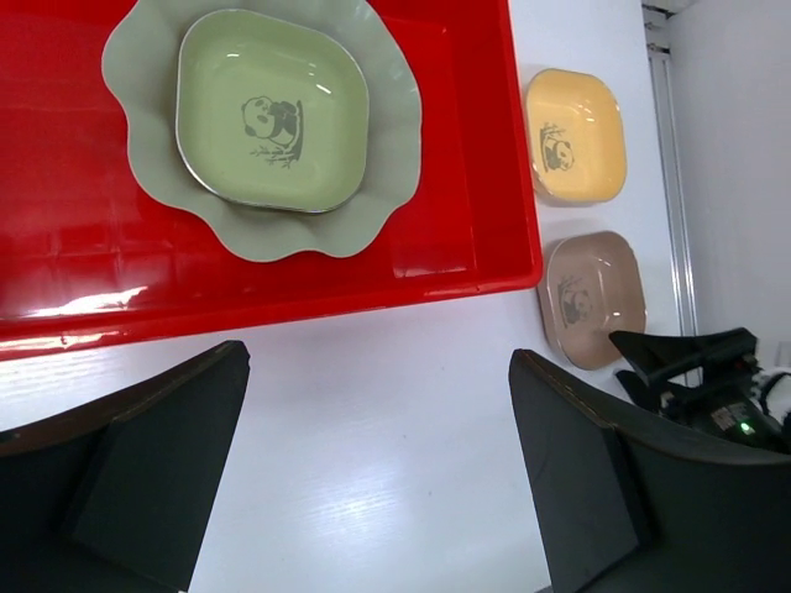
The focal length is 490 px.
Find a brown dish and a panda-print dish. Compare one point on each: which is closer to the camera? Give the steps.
Brown dish: pixel (591, 297), depth: about 56.5 cm
Panda-print dish: pixel (273, 95), depth: about 39.4 cm
Compare the depths: 39.4 < 56.5
Closer: panda-print dish
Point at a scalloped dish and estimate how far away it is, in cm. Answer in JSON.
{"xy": [141, 50], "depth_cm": 30.9}
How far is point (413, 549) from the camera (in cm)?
44.4
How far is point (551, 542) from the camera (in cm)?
10.9
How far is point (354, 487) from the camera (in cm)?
42.2
